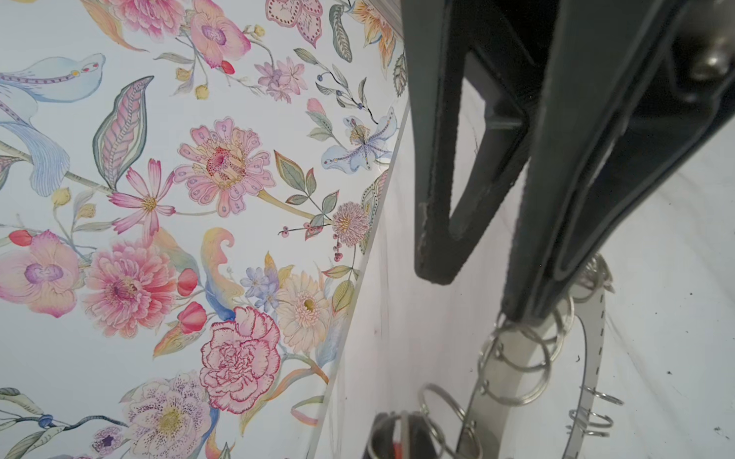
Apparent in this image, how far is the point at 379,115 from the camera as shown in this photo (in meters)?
0.797

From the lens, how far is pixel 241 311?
0.584 m

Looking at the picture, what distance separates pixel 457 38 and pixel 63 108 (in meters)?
0.571

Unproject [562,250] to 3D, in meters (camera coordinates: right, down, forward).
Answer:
(0.045, 0.005, 0.073)

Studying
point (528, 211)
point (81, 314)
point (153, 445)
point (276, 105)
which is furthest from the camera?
point (276, 105)

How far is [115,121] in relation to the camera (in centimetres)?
50.4

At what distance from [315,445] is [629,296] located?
22.40 inches

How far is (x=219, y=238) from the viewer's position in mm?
573

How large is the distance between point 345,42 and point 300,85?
6.15 inches

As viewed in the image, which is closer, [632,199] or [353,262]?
[632,199]

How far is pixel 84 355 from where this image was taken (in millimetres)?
465

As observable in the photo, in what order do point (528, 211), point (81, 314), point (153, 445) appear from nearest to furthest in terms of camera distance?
1. point (528, 211)
2. point (81, 314)
3. point (153, 445)

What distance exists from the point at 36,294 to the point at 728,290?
0.737 metres

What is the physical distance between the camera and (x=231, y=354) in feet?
1.863

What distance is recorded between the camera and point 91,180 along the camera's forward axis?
1.586 feet

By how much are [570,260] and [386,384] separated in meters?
0.489

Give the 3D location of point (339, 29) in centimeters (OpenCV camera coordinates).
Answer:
(-5.5, -39.7, 73.6)

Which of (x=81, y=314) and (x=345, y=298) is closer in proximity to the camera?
(x=81, y=314)

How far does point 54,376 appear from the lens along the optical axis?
1.465 ft

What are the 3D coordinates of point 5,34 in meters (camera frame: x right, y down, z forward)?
(-0.424, -0.214, 0.447)

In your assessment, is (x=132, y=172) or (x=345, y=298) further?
(x=345, y=298)

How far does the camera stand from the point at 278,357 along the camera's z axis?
0.610 meters

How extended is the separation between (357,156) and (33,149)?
49.1 centimetres
